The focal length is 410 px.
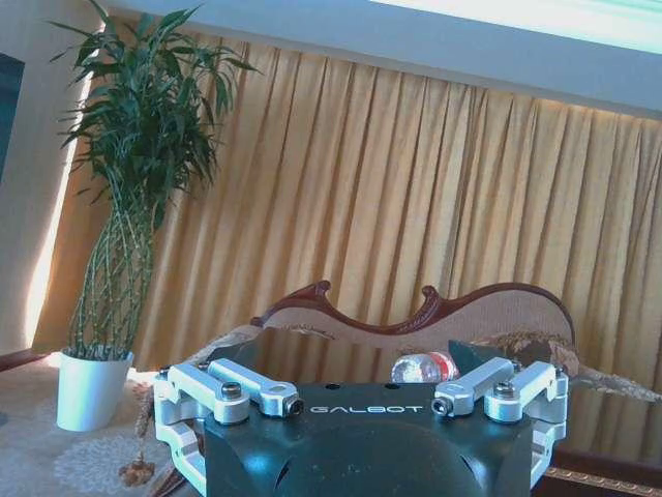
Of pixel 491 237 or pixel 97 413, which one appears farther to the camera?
pixel 491 237

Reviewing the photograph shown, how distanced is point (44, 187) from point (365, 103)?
2097 millimetres

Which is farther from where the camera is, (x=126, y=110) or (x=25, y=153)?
(x=25, y=153)

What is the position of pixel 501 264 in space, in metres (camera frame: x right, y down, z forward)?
(1.120, 0.073, 2.703)

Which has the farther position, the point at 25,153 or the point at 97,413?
the point at 25,153

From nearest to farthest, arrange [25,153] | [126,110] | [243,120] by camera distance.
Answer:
[126,110]
[25,153]
[243,120]

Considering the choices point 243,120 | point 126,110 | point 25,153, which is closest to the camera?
point 126,110

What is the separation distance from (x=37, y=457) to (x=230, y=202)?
166.0 centimetres

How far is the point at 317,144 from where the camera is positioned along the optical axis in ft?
8.901

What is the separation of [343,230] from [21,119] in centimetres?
190.5

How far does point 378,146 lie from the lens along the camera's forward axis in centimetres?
270.7

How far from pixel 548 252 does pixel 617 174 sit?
0.716 metres

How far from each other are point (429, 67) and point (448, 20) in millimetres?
652

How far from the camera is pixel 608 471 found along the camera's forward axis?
539mm

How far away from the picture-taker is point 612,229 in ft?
8.919

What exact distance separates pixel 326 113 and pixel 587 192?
6.012ft

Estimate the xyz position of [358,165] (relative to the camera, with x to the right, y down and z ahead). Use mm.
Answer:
(171, -588, 2715)

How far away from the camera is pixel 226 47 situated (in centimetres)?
269.5

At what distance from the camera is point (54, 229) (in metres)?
2.665

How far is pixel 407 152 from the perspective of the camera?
2.706 meters

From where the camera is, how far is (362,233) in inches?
105.59

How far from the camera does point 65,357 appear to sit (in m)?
1.828

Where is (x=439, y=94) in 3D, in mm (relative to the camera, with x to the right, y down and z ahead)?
(712, -1062, 2717)
